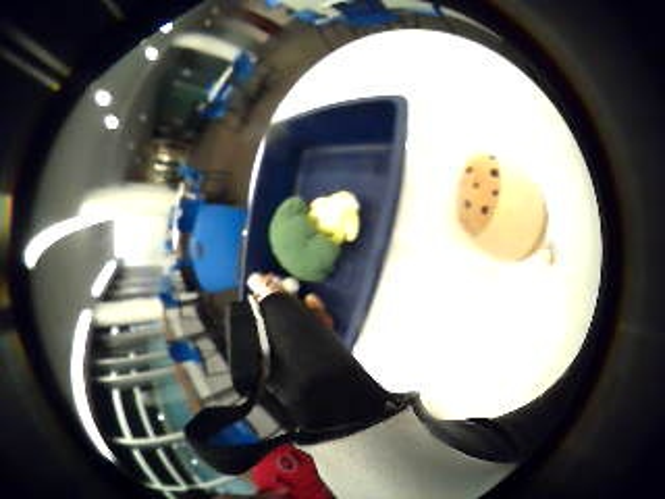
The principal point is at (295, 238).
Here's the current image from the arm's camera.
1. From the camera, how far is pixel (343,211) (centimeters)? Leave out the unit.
22.8
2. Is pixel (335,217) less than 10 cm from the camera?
No
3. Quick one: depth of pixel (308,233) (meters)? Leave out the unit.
0.247
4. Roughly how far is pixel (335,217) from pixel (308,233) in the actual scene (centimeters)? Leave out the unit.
4.8
